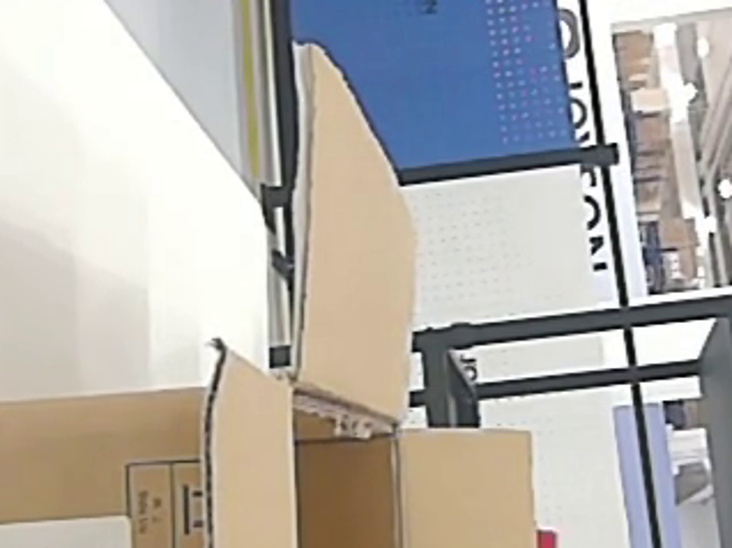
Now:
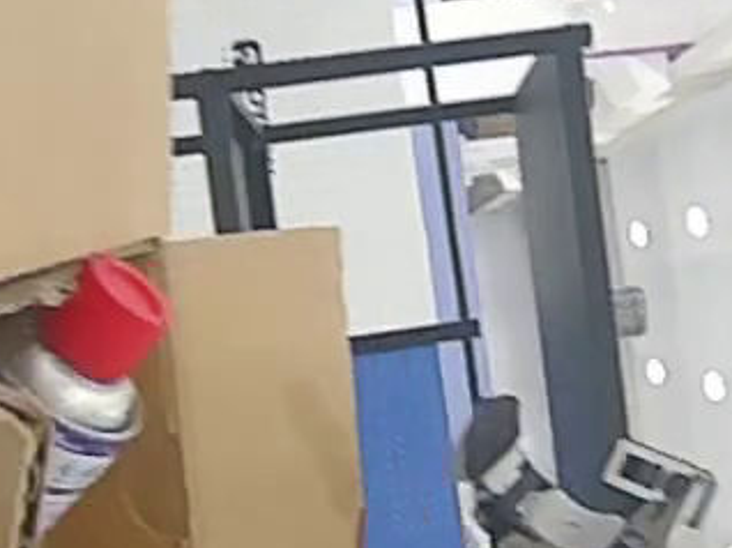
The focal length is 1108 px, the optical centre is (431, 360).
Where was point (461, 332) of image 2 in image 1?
out of view
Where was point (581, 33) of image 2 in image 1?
out of view
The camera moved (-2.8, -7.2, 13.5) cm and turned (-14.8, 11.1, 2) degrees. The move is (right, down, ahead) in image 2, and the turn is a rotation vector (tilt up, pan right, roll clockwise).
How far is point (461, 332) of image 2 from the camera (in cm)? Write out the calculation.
Match in image 1: out of view, so can't triangulate
Depth by eye ≈ 324.2 cm
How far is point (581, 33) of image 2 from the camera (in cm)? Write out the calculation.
Match in image 1: out of view, so can't triangulate
Depth by eye ≈ 104.6 cm
